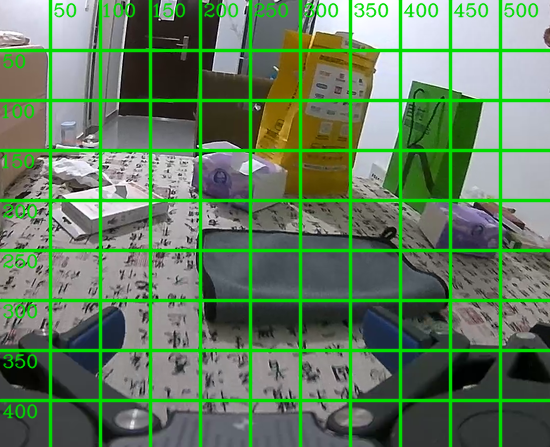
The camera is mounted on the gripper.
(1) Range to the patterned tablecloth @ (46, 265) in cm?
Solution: 35.9 cm.
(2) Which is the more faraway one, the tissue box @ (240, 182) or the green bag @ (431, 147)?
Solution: The green bag.
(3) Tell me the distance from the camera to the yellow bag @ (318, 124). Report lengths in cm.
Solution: 63.0 cm.
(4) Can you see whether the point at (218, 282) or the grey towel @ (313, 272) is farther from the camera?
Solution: The grey towel @ (313, 272).
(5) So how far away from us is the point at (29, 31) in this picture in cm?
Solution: 203.3 cm.
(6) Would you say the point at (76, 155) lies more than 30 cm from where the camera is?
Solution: Yes.
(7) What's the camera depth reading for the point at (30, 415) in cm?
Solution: 5.0 cm.
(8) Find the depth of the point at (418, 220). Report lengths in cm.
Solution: 71.4 cm.
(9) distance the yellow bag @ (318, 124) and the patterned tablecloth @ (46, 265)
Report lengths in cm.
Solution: 47.7 cm.
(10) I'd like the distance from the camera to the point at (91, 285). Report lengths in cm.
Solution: 35.0 cm.
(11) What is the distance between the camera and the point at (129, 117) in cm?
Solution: 428.6 cm.
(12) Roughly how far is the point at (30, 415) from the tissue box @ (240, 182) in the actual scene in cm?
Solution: 53.4 cm.
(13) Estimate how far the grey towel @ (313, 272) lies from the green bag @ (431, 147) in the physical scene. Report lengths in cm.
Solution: 46.2 cm.
